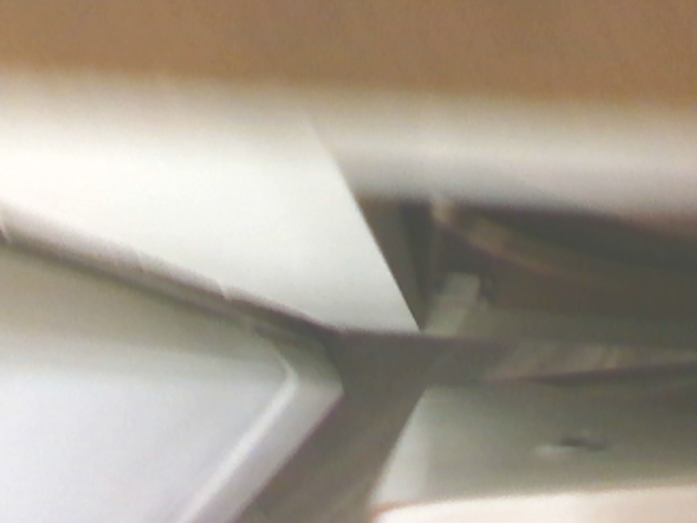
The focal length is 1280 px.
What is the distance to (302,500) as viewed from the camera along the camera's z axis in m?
0.938

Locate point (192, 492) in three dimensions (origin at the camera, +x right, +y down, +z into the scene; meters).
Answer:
(-0.072, 0.107, 0.597)

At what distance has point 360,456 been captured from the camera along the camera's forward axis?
0.936 meters

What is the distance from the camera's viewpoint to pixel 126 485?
1.489ft

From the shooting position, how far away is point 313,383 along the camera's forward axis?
28.67 inches

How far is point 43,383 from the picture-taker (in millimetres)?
290

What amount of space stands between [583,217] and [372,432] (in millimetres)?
237

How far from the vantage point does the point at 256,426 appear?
0.611 metres

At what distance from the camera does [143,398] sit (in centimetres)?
37.7

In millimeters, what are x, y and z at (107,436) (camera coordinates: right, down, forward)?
(-70, 51, 373)

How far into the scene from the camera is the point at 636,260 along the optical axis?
82.1 cm

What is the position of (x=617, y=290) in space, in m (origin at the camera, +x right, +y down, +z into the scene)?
(0.175, 0.019, 0.835)

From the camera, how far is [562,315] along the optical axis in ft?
2.858
